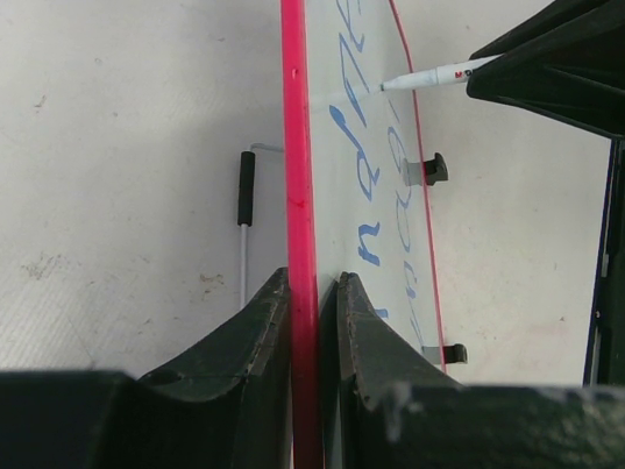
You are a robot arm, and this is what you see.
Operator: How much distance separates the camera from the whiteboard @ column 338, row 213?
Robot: 15cm
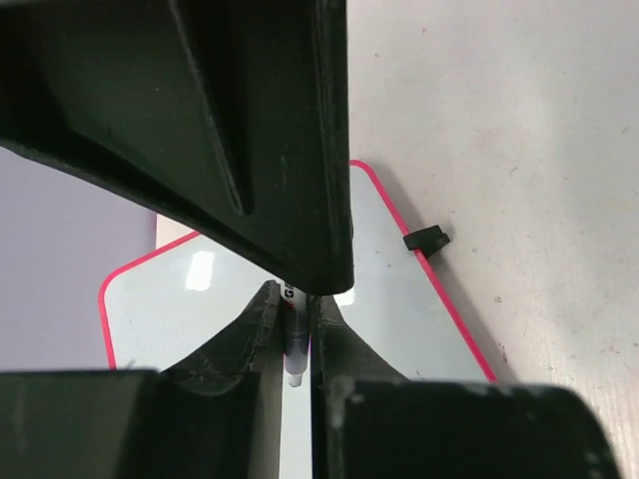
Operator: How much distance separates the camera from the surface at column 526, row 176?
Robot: 33cm
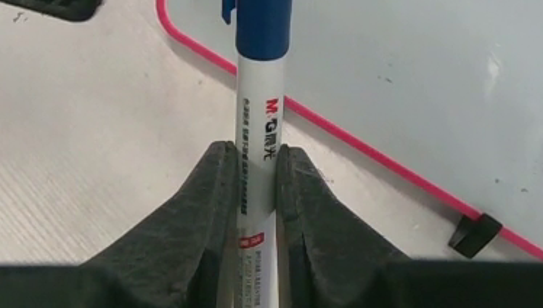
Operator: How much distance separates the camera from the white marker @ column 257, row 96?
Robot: 13cm
